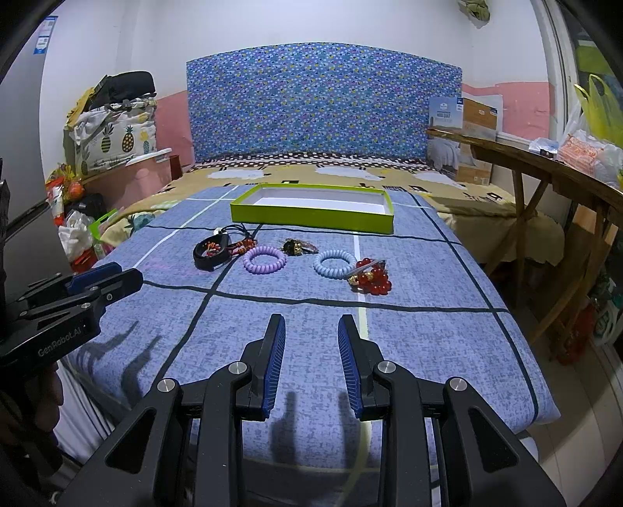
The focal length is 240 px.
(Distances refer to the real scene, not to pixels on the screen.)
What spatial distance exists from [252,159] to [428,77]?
1.371 meters

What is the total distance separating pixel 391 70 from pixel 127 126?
1.608 m

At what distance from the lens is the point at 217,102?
51.00 inches

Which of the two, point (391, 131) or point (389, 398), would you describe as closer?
point (389, 398)

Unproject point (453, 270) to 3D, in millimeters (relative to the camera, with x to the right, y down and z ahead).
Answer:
(191, 11, 279)

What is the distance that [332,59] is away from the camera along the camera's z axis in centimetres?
113.9

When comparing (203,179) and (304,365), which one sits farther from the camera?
(203,179)

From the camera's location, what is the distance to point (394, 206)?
486 millimetres

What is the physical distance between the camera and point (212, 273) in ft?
0.882

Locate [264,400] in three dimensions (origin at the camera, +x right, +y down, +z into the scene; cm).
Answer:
(-1.4, 4.4, 6.6)

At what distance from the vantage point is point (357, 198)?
494 mm

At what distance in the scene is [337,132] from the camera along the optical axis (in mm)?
1417

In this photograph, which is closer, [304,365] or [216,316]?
[304,365]

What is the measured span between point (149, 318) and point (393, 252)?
310 millimetres

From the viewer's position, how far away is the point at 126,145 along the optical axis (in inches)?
31.97

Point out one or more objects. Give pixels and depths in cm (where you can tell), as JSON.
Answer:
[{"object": "purple coil ring", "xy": [264, 259]}, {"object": "wooden bench", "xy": [544, 168]}, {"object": "lime green box", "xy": [311, 220], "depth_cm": 38.2}, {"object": "blue checked cloth", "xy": [428, 344], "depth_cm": 18.2}, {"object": "blue patterned headboard", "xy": [323, 101], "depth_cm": 130.8}, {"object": "pale blue coil ring", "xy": [334, 265]}]

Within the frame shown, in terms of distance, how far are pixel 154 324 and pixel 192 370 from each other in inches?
2.98

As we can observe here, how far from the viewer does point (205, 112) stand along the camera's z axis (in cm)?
132.7
